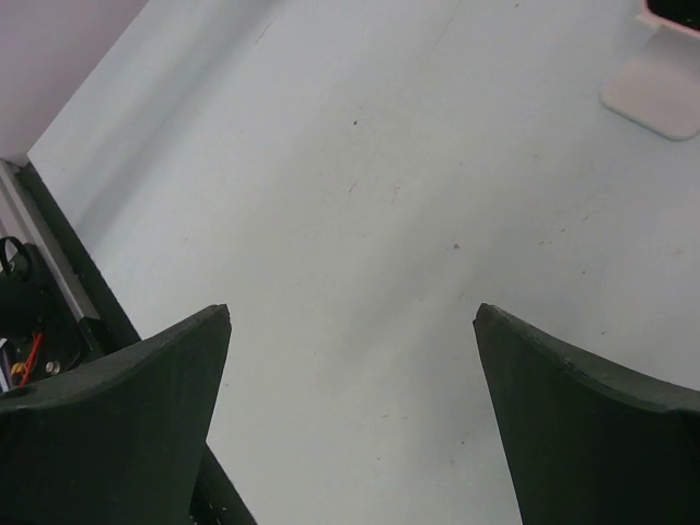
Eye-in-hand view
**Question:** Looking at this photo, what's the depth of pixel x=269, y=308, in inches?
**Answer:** Roughly 14.1 inches.

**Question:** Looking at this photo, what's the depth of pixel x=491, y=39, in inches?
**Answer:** Roughly 13.9 inches.

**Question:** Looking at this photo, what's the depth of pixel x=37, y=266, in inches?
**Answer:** Roughly 18.8 inches.

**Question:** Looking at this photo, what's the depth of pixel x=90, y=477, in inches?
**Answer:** Roughly 2.9 inches.

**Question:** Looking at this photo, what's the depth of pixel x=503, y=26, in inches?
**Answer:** Roughly 13.9 inches.

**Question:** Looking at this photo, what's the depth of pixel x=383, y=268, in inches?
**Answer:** Roughly 12.9 inches.

